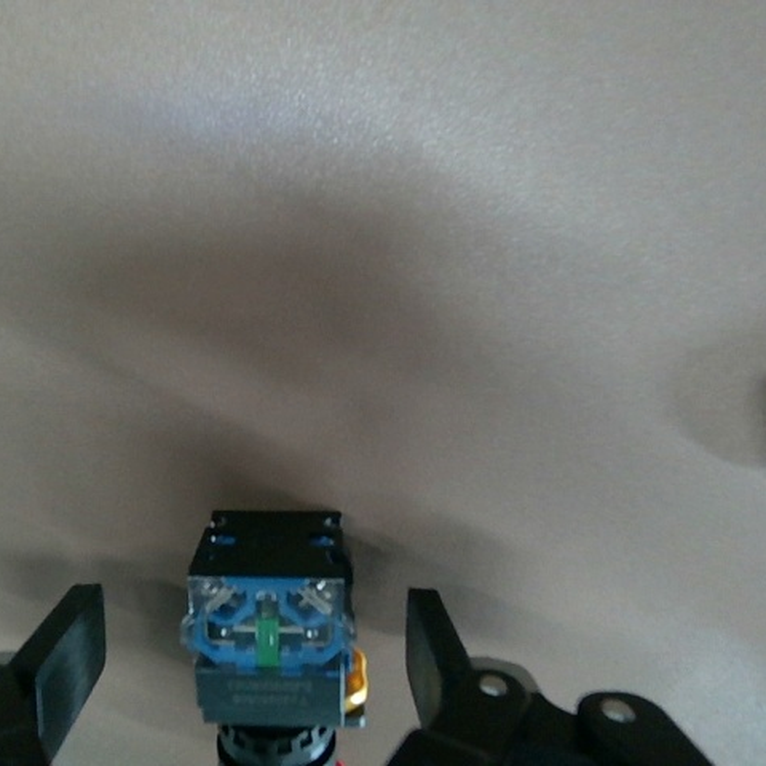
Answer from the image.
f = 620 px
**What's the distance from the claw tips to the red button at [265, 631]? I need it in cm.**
3.5 cm

